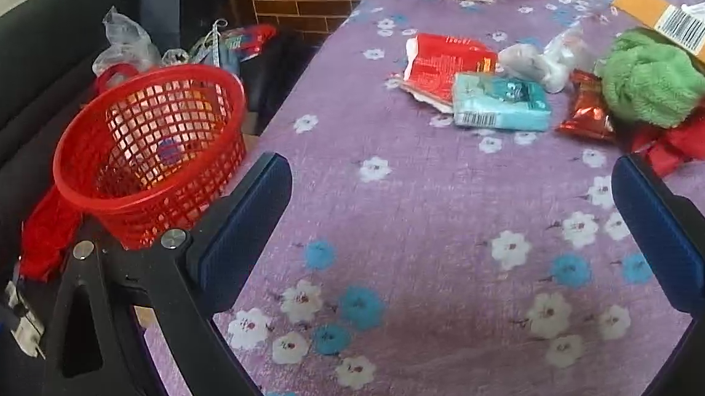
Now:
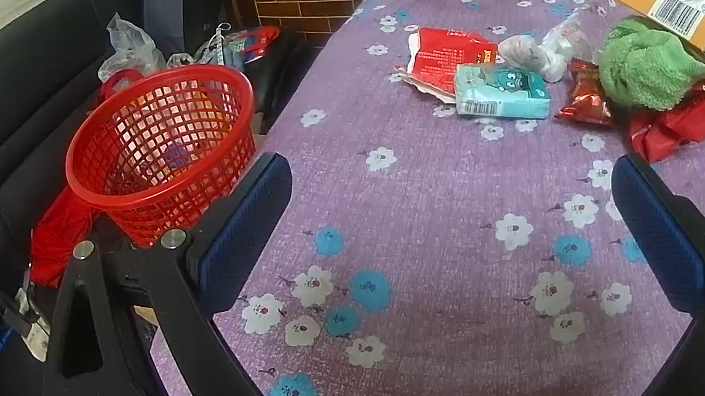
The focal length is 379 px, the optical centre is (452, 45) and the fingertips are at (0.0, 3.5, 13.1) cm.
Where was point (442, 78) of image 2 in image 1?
[439, 86]
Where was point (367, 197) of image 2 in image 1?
[360, 209]
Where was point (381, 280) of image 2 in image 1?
[372, 297]
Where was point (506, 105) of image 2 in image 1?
[505, 117]
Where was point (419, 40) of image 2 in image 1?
[417, 46]
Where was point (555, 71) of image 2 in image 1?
[556, 82]
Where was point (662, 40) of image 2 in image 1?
[669, 54]
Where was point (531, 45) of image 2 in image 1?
[533, 55]
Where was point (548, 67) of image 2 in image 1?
[549, 77]
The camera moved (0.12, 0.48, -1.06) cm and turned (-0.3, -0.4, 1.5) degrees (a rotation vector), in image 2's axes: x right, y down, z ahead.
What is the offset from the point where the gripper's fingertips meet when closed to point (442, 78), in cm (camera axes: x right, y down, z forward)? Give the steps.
Same point in image 1: (439, 86)
Lens distortion: small
Corrected for the turn = (439, 86) rotated by (0.3, 0.4, -1.5) degrees = (443, 84)
Parallax in y = 84 - 78 = 6 px, too small to triangulate
Depth by eye: about 34.9 cm
Right of the camera = (x - centre x) * depth / focal length = (442 - 452) * 34.9 / 379 = -0.9 cm
Down from the camera = (y - centre y) * depth / focal length = (78 - 45) * 34.9 / 379 = 3.0 cm
From the fingertips = (right, down, depth) - fingertips = (-0.9, 3.0, 34.9) - (0.0, 3.5, 13.1) = (-0.9, -0.5, 21.8) cm
If I closed now, would that point be between the fingertips? no
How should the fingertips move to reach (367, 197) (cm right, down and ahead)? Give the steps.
Same point in image 1: (360, 209)
Lens distortion: too large to triangulate
Depth by eye: about 23.5 cm
Right of the camera: about -5.7 cm
Down from the camera: about 10.2 cm
From the fingertips = (right, down, depth) - fingertips = (-5.7, 10.2, 23.5) - (0.0, 3.5, 13.1) = (-5.7, 6.7, 10.4) cm
If I closed now, would that point be between the fingertips? no
